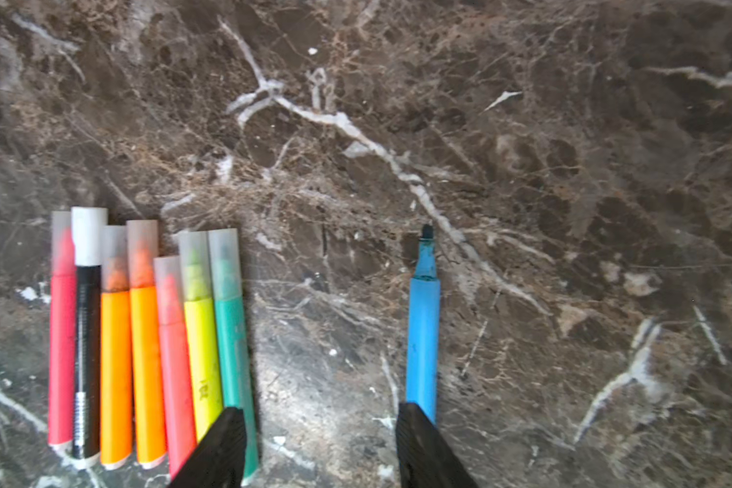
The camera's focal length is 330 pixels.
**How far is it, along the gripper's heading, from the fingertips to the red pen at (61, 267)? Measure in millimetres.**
100 millimetres.

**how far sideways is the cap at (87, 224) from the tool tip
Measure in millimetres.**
133 millimetres to the left.

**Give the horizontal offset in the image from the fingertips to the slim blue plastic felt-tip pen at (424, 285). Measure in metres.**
0.051 metres to the right.

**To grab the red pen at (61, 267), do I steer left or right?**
Left.

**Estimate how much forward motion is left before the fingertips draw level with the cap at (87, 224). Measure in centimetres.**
10.6 centimetres.

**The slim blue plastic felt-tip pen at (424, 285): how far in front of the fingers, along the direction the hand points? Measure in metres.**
0.074 metres.

